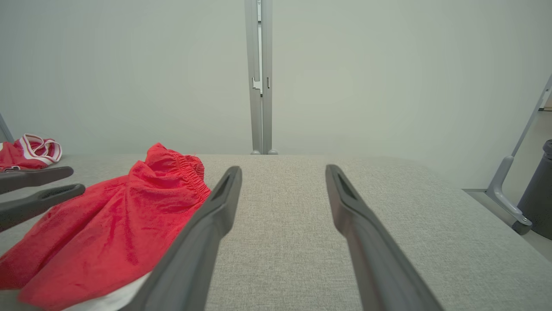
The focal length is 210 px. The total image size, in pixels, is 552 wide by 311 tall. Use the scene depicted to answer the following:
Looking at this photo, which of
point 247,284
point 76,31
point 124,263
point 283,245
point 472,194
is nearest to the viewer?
point 124,263

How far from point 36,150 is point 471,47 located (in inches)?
47.79

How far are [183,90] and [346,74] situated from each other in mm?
538

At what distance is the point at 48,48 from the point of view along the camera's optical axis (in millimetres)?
642

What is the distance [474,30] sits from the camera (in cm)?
62.2

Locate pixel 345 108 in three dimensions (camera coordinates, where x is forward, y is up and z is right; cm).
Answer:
(73.5, 16.1, 24.2)

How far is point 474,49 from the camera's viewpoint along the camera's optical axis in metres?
0.64

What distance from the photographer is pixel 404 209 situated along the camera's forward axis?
32.4 centimetres

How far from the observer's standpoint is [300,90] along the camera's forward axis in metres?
0.71

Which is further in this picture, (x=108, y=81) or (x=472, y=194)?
(x=472, y=194)

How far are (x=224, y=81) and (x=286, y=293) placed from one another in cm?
63.8

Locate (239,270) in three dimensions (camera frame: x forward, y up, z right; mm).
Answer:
(228, -124, -39)

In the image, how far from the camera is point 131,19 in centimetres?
61.3

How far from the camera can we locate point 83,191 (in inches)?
8.62

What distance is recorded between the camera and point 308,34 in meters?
0.64

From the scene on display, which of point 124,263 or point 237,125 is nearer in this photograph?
point 124,263

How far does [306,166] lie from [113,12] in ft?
2.38

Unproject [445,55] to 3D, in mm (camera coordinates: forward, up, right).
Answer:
(655, 317, 538)

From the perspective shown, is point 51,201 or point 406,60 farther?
point 406,60

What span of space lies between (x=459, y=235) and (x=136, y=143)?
937mm

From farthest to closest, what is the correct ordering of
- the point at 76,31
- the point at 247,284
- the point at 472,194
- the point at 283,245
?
the point at 472,194, the point at 76,31, the point at 283,245, the point at 247,284

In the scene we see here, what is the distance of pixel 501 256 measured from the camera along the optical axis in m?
0.25

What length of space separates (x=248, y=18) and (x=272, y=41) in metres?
0.09
